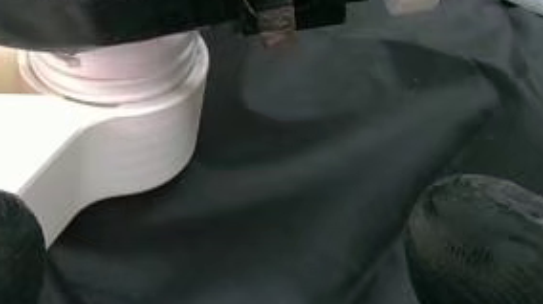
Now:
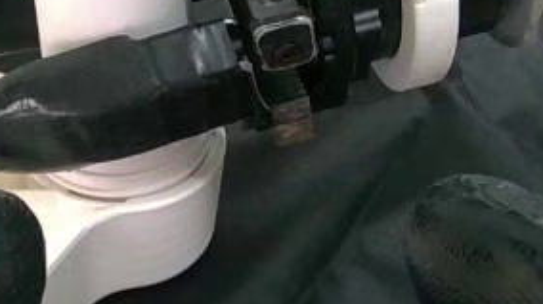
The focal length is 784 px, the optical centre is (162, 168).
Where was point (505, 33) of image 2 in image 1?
moved
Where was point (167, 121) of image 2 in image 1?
moved
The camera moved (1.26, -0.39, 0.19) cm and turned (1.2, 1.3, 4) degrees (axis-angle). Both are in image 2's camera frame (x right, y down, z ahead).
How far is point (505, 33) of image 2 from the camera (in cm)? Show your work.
In image 1: it moved, so can't triangulate
Depth by eye ≈ 18.0 cm
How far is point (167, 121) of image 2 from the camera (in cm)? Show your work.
In image 1: it moved, so can't triangulate
Depth by eye ≈ 15.7 cm
